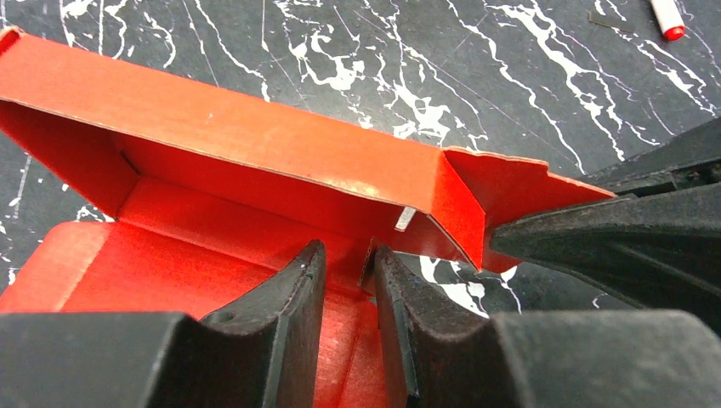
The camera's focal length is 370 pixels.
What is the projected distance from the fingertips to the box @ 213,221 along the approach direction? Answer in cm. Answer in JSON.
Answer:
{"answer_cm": 1.8}
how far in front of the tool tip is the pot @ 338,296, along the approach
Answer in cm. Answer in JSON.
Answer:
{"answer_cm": null}
